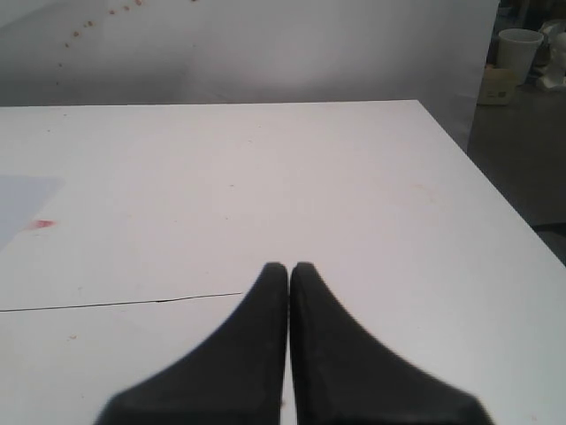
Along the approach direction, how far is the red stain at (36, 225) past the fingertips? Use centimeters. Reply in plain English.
Moving straight along its axis, the tool tip reaches the level of the red stain at (36, 225) after 28.3cm.
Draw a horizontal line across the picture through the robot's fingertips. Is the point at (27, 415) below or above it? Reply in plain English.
In the picture, the point at (27, 415) is below the robot's fingertips.
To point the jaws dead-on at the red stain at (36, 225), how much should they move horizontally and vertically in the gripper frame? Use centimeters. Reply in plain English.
Aligning the claw with the red stain at (36, 225) in the tool frame takes 23.1cm left and 10.0cm down.
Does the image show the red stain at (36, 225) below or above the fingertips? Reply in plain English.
The red stain at (36, 225) appears above the fingertips in the image.
